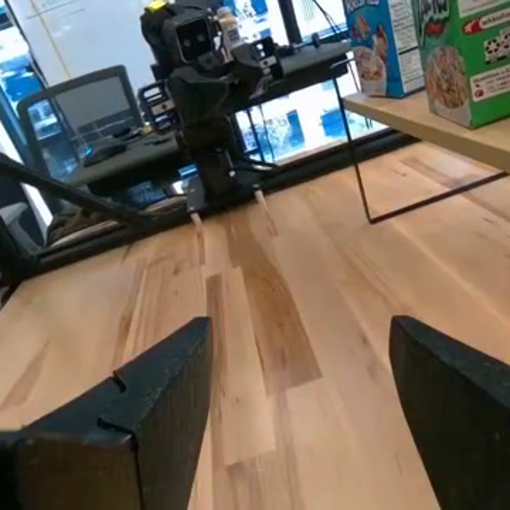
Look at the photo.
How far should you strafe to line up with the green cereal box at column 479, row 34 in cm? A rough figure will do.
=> 10 centimetres right
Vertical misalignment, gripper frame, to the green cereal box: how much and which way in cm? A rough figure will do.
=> 8 centimetres up
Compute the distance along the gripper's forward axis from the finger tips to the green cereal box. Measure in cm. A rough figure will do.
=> 17 centimetres
